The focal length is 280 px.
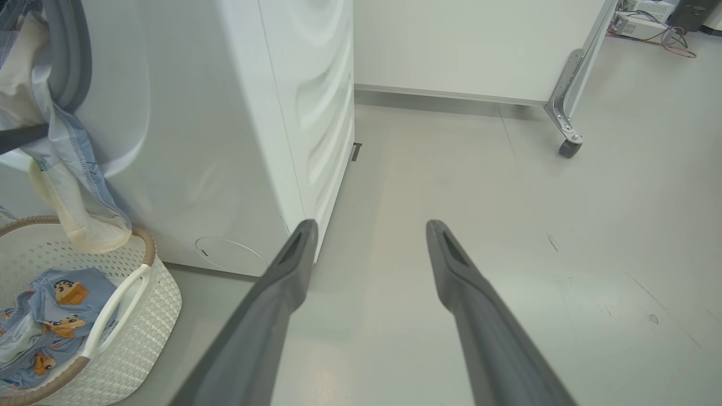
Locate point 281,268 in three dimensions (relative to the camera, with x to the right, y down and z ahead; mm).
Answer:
(-23, 19, 81)

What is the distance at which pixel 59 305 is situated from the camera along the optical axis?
376 millimetres

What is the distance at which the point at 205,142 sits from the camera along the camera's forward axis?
0.25 metres

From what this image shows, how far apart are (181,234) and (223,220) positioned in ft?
0.32

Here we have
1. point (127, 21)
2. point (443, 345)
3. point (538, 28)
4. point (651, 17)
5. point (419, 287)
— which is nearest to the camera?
point (127, 21)

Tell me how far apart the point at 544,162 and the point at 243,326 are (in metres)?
0.89

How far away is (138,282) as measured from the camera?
1.281 ft

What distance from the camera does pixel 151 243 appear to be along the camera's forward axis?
0.36 metres

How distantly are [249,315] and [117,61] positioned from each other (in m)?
0.28

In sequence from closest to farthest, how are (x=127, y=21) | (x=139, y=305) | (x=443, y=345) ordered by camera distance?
(x=127, y=21) < (x=139, y=305) < (x=443, y=345)

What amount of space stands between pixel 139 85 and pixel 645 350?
75.5 cm

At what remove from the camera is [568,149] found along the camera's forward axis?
75.7 centimetres

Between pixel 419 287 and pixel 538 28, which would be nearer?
pixel 419 287

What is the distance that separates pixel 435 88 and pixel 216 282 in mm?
789

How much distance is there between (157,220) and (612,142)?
1179 millimetres

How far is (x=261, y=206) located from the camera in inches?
12.45

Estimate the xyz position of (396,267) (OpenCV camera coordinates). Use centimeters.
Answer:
(7.0, 11.9, 51.7)

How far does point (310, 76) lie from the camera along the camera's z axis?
342mm

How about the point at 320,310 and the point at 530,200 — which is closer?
the point at 320,310

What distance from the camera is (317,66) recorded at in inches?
14.08

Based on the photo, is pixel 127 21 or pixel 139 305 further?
pixel 139 305

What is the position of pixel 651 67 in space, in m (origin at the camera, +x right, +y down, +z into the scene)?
(1.522, -0.708, 1.336)

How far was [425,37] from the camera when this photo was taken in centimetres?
75.0
